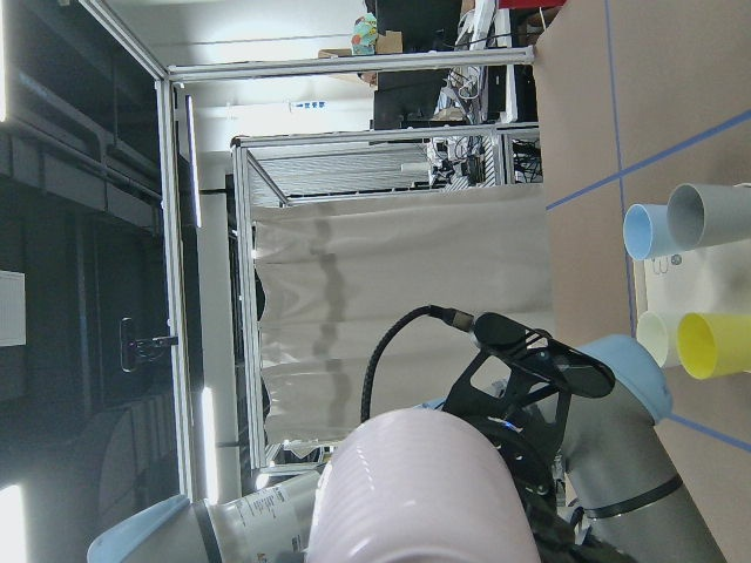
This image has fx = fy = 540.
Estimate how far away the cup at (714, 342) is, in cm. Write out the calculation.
Physical span: about 6.8 cm
Edges: (714, 313), (714, 375)
Span in the image = 375 - 313 = 62 px
Distance = focal length * physical span / span in the image = 540 * 6.8 / 62 = 59.2 cm
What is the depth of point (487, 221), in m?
1.894
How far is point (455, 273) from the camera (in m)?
1.901
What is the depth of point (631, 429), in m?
0.409
